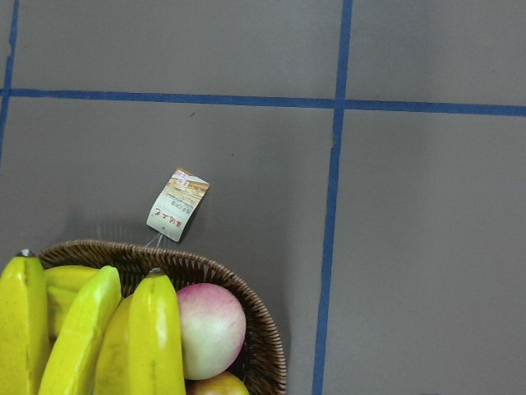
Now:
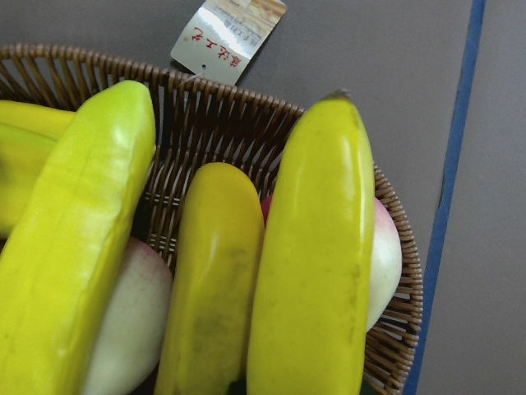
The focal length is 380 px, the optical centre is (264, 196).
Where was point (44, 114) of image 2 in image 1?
[78, 275]
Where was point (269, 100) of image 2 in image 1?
[183, 254]
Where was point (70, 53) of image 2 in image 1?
[88, 243]
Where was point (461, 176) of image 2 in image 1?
[334, 277]
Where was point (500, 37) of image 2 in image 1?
[353, 179]
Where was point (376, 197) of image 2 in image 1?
[250, 303]
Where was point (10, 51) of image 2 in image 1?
[64, 245]
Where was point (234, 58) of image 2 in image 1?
[178, 222]
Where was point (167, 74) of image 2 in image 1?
[131, 247]
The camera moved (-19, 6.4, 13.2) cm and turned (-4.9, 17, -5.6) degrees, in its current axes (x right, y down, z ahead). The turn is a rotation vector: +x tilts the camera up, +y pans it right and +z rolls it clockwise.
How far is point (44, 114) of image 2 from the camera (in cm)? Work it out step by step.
In image 1: (78, 275)
Lens distortion: small
With the camera's turn undone = (78, 275) rotated by (4.9, -17, 5.6) degrees = (-94, 227)
Parallax in x = -94 - 44 = -138 px
Pixels from centre = -94 - 264 = -358 px
Depth = (focal length * move right - pixels from centre * move ahead) / parallax = (380 * (-19) - (-358) * 13.2) / (-138) = (-7220 - (-4725.6)) / (-138) = -2494.4 / (-138) = 18.1 cm
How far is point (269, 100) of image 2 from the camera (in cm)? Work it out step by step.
In image 1: (183, 254)
Lens distortion: small
With the camera's turn undone = (183, 254) rotated by (4.9, -17, 5.6) degrees = (50, 211)
Parallax in x = 50 - 269 = -219 px
Pixels from centre = 50 - 264 = -214 px
Depth = (focal length * move right - pixels from centre * move ahead) / parallax = (380 * (-19) - (-214) * 13.2) / (-219) = (-7220 - (-2824.8)) / (-219) = -4395.2 / (-219) = 20.1 cm
